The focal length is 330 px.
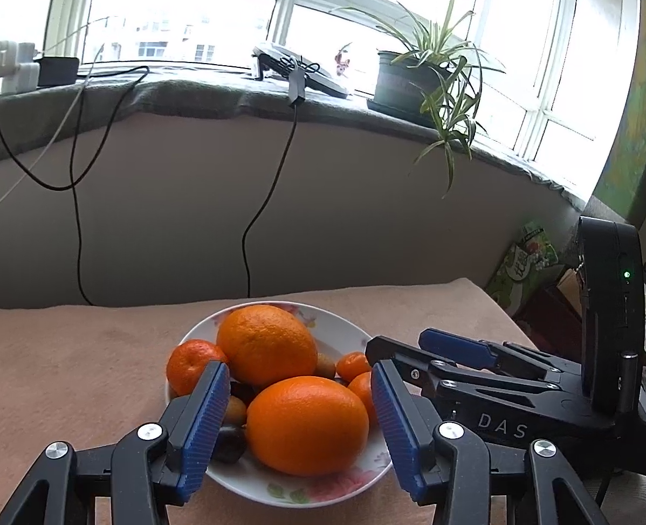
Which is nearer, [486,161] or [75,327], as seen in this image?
[75,327]

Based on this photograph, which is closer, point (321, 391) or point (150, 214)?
point (321, 391)

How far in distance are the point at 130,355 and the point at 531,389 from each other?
279 mm

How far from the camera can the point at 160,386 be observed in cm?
21.9

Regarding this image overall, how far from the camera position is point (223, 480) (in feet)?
0.49

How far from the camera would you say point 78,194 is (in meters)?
0.31

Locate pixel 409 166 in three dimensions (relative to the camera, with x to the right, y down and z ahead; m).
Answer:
(0.141, -0.156, 0.509)

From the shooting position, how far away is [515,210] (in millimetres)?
711

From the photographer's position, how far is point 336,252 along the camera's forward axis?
1.775ft

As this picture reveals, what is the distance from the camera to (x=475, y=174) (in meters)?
0.58

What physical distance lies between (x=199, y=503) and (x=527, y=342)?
1.429 feet

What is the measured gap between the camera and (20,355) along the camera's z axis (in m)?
0.18

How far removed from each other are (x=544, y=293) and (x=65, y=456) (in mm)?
935

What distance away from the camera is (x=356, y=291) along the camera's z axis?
1.285ft

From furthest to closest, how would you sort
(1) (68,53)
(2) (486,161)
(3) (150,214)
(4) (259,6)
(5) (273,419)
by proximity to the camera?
(4) (259,6) → (1) (68,53) → (2) (486,161) → (3) (150,214) → (5) (273,419)

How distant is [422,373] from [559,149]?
214.1cm

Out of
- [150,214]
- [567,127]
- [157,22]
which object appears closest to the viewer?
[150,214]

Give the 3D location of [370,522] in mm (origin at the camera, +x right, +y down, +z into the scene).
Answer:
(35, 172, 169)

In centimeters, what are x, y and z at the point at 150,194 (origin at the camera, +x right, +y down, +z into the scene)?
(-20.7, -8.5, 35.8)

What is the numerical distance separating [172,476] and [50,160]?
390mm

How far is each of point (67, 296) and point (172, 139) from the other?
26.7 cm

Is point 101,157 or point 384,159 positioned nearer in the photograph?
point 101,157

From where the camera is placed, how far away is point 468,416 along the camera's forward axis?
11.5 cm
